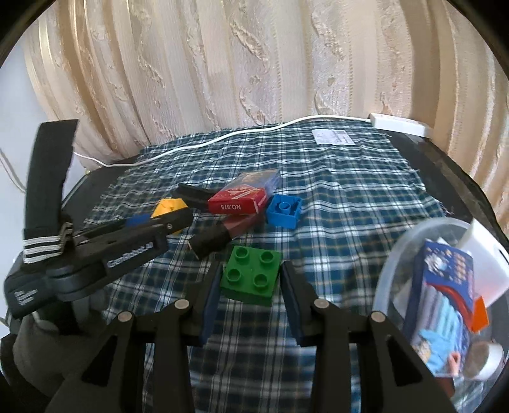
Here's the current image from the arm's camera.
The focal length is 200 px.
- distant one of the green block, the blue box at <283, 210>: the blue box
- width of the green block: 3.1 centimeters
